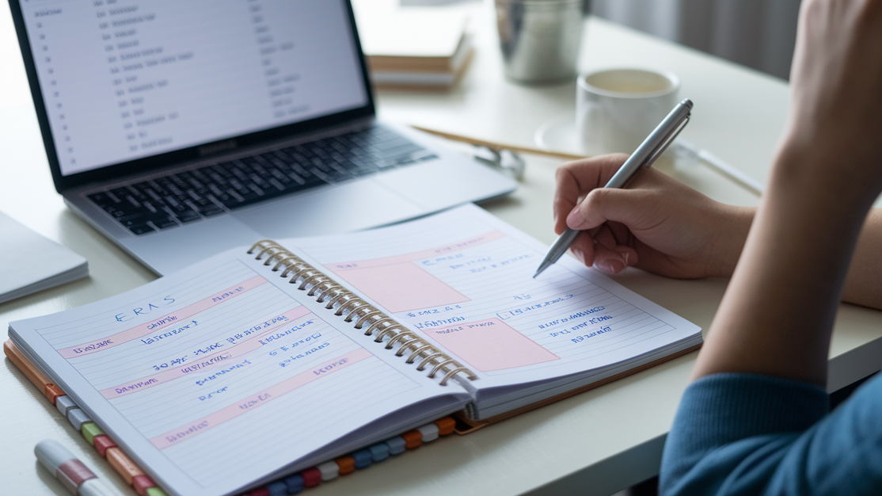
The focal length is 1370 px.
The camera depth at the laptop keyboard is 99 cm.
Of the silver pen at (629, 170) and the metal planter pot, the more remote from the camera is the metal planter pot.
The notebook page at (495, 295) sits 82 cm from the camera.
Relative to the camera, pixel (299, 51) sits at a depth of 106 cm.
Of pixel (408, 347) and pixel (639, 265), the more distant from the viewpoint is pixel (639, 265).
The depth of pixel (186, 128) is 100 cm.
The straight-line distance between the silver pen at (629, 170) and the notebook page at (495, 295) is 12 cm.
